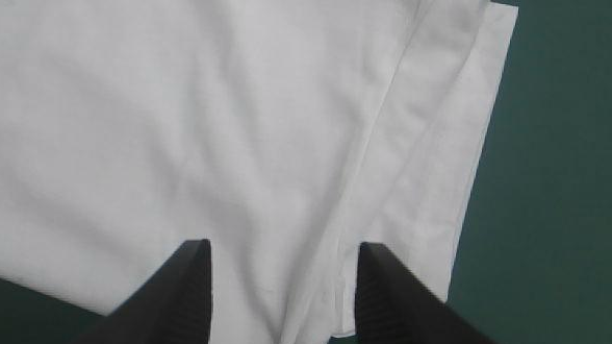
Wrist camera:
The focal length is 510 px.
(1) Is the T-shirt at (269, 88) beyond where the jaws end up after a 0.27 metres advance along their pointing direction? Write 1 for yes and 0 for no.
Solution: 0
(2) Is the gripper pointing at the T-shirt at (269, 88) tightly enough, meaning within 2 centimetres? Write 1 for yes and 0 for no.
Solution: 1
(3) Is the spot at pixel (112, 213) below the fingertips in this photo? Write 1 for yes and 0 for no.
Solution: 0
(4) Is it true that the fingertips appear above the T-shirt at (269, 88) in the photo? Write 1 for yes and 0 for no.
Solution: 0
